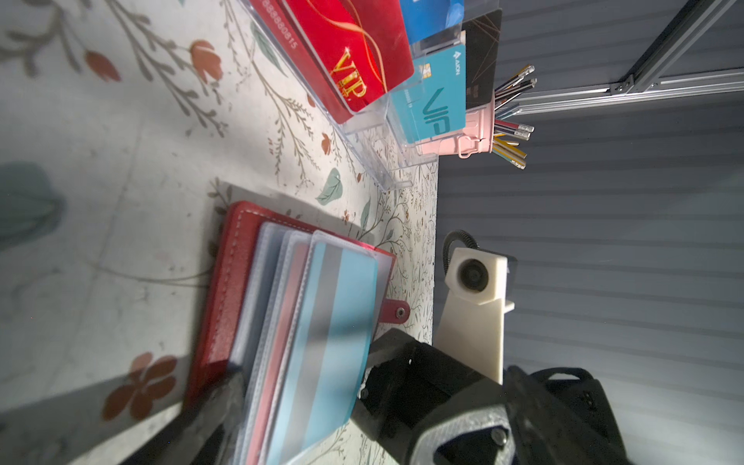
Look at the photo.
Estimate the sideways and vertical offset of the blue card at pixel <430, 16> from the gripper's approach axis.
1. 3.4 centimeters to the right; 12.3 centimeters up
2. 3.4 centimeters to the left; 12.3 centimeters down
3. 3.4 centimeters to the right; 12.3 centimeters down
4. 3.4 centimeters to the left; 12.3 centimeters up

1

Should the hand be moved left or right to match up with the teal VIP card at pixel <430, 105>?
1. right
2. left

1

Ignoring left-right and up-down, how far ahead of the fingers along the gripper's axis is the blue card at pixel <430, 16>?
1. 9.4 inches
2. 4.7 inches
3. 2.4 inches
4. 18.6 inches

2

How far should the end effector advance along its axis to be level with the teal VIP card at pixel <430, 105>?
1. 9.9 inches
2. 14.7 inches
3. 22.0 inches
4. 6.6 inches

4

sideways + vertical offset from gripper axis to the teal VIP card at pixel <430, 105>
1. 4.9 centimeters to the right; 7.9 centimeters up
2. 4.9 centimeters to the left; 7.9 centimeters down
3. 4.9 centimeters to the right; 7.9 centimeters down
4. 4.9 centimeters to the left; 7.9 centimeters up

1

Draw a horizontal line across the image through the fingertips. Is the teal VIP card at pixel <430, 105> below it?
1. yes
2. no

2

